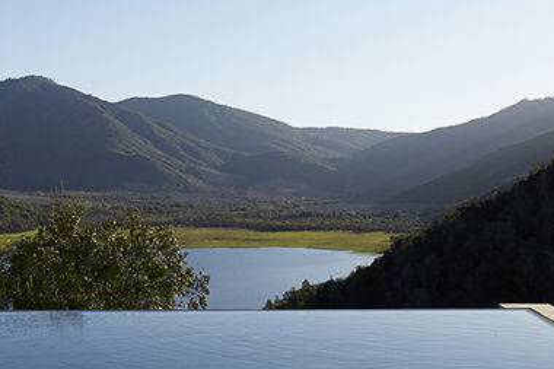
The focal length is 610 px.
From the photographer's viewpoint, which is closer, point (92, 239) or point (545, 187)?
point (92, 239)

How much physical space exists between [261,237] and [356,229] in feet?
32.8

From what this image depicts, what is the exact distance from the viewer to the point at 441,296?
56.9 ft

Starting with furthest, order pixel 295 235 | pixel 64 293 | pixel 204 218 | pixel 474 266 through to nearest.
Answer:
pixel 204 218 > pixel 295 235 > pixel 474 266 > pixel 64 293

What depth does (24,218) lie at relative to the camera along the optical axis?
5472 cm

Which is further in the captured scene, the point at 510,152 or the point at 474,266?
the point at 510,152

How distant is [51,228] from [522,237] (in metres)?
14.1

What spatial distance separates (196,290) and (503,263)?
9.43 metres

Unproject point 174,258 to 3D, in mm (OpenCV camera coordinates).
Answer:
(-2140, 1556, 12722)

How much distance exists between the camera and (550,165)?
21983 millimetres

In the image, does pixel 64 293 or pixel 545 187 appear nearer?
pixel 64 293

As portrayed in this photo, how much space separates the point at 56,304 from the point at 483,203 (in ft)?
52.5

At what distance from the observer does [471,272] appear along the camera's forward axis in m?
18.1

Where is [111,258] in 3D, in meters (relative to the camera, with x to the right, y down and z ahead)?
(-3.12, 1.41, 11.52)

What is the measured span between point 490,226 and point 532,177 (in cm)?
376

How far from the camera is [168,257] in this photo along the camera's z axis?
12.7m

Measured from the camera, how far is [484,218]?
69.4ft

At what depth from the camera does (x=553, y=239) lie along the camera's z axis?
18066 millimetres

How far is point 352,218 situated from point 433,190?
1038 centimetres

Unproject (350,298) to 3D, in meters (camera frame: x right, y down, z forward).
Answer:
(2.43, 3.76, 20.00)

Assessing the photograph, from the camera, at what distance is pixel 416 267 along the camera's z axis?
19177 mm

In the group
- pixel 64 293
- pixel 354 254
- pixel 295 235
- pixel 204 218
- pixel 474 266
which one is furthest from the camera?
pixel 204 218

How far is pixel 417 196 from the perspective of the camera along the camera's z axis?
74573 mm
